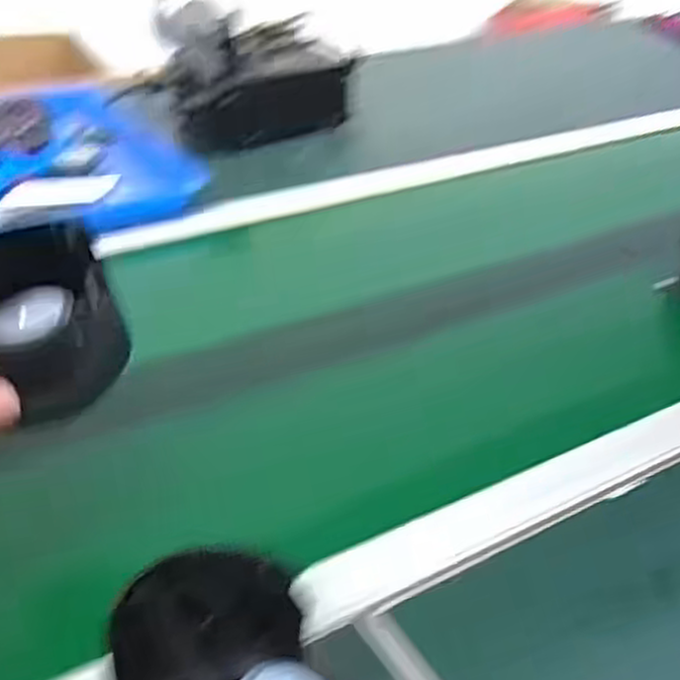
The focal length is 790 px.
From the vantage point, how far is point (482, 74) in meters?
1.775

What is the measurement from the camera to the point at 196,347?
1141mm

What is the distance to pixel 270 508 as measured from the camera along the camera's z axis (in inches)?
45.15

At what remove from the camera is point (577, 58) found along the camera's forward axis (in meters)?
1.639

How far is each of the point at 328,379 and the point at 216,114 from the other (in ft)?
1.265

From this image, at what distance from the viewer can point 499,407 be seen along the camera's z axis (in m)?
1.015

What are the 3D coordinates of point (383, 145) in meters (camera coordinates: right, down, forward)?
(0.102, -0.430, 1.927)

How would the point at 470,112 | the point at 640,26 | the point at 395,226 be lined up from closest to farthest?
the point at 395,226
the point at 640,26
the point at 470,112

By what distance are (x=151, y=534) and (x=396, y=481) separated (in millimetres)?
356

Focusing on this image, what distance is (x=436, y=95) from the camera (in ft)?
6.054

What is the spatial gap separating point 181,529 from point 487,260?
0.558 meters

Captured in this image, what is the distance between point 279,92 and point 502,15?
181.4cm

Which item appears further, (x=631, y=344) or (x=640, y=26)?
(x=640, y=26)

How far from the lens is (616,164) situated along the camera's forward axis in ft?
2.776

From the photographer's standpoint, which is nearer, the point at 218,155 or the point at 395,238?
the point at 218,155

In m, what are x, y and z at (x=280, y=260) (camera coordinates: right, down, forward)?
(-0.079, -0.099, 1.100)

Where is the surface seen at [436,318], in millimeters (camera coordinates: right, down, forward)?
(125, -23, 1046)

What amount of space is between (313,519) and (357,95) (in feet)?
3.550

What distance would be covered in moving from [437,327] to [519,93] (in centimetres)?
88.4

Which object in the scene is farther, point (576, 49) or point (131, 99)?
point (576, 49)

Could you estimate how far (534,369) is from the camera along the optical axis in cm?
97.1

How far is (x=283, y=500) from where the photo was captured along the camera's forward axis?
1.145m

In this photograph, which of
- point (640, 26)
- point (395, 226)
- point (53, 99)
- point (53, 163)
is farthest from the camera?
point (640, 26)
